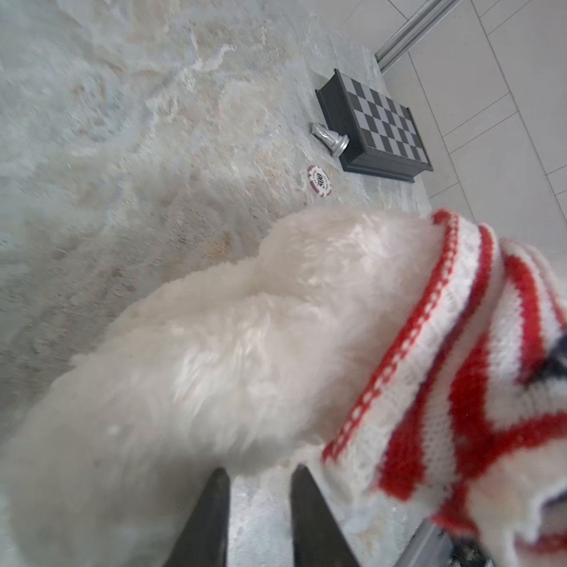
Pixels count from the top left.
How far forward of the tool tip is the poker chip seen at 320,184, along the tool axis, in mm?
The poker chip seen at 320,184: 362 mm.
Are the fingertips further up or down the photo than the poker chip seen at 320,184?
In the photo, the fingertips appear further down.
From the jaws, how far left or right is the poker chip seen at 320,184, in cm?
8.3 cm to the right, more or less.
